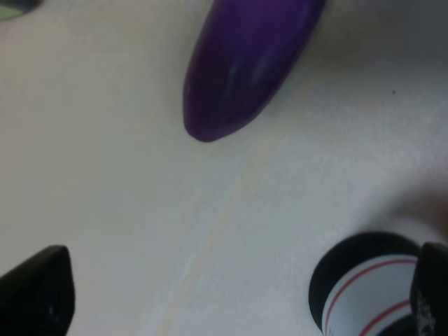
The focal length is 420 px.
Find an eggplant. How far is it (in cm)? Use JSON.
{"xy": [245, 63], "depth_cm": 21.6}
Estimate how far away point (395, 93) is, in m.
0.247
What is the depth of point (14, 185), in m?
0.245
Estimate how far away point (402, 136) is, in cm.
25.2
